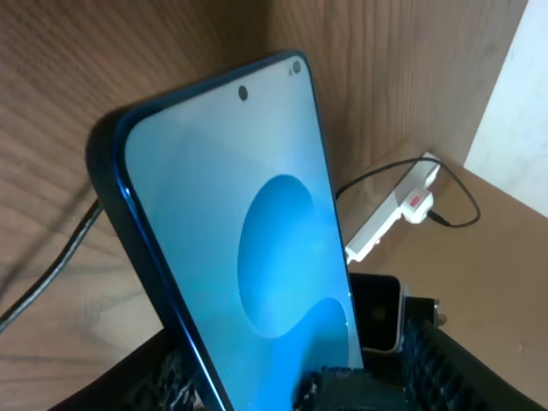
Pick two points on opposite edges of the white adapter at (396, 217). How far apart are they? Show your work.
Physical span ≈ 19.9 cm
Edges: (360, 261), (439, 167)
Apparent span = sqrt((439 - 360)^2 + (261 - 167)^2) = 123 px
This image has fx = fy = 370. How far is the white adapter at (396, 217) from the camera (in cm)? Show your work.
Distance = focal length * physical span / apparent span = 370 * 19.9 / 123 = 59.9 cm
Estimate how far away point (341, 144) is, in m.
0.340
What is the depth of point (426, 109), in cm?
46.1
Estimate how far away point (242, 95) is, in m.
0.083
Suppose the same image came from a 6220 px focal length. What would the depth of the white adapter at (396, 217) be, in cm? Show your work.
Distance = focal length * physical span / apparent span = 6220 * 19.9 / 123 = 1006.3 cm
